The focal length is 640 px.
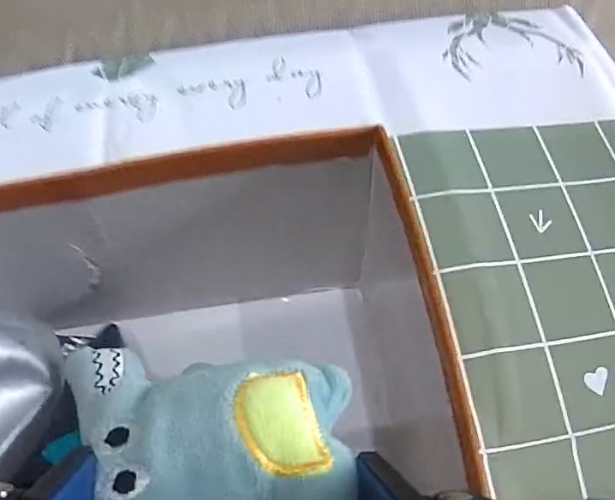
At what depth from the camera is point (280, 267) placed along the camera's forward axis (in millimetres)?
292

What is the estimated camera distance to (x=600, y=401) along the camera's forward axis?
11.26 inches

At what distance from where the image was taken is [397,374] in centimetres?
25.3

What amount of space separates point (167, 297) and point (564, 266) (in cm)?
20.8

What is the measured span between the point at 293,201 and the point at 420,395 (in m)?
0.091

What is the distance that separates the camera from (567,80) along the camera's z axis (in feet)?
1.346

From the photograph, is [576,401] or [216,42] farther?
[216,42]

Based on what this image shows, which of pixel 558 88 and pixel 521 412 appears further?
pixel 558 88

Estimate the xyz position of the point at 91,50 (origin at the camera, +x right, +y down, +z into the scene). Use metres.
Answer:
(-0.160, -0.155, 0.454)

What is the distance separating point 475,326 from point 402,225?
0.390 ft

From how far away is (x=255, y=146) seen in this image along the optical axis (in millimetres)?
225

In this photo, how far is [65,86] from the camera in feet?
1.386

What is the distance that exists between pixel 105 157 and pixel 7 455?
26.3 centimetres

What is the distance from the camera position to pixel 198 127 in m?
0.388

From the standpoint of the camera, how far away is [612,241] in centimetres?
33.6

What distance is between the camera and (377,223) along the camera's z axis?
0.253 meters

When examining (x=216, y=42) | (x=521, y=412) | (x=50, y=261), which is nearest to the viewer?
(x=50, y=261)

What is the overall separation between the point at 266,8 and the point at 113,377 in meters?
0.390

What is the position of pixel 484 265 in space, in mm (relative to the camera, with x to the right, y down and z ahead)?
(93, 7, 329)

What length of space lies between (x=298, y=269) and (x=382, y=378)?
0.063 meters

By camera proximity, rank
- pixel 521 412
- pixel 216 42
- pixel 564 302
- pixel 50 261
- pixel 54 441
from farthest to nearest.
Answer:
pixel 216 42
pixel 564 302
pixel 521 412
pixel 50 261
pixel 54 441

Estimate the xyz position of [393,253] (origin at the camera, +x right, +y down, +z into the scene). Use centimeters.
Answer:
(3.1, 0.1, 23.3)

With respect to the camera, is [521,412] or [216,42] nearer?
[521,412]
